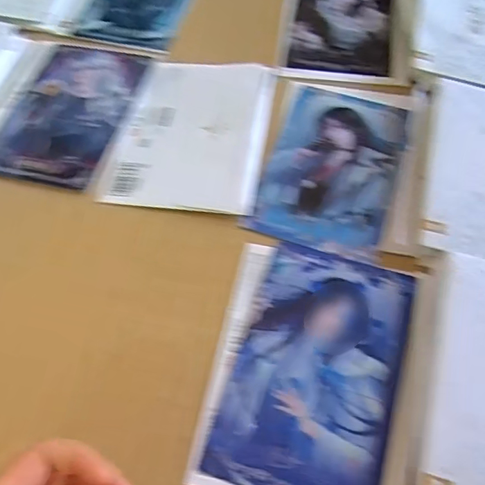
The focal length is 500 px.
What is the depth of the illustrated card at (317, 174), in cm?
42.7
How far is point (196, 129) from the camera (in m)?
0.444
